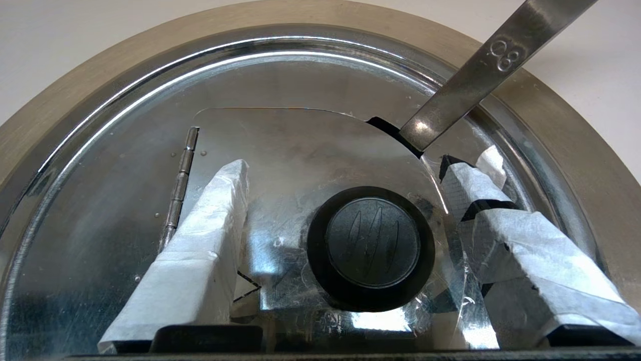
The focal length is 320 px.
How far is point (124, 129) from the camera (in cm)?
14.3
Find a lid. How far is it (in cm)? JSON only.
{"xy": [300, 140], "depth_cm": 11.5}
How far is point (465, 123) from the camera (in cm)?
15.7
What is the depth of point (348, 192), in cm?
11.9
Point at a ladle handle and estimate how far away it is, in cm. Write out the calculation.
Location: (476, 74)
Edge pixels: (478, 49), (505, 80)
Span in pixels = sqrt((505 - 478)**2 + (80 - 49)**2) = 41 px
Actual span ~ 1.5 cm
Distance = focal length * actual span / span in pixels = 320 * 1.5 / 41 = 11.7 cm
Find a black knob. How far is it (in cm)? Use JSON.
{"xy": [370, 247], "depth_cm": 11.1}
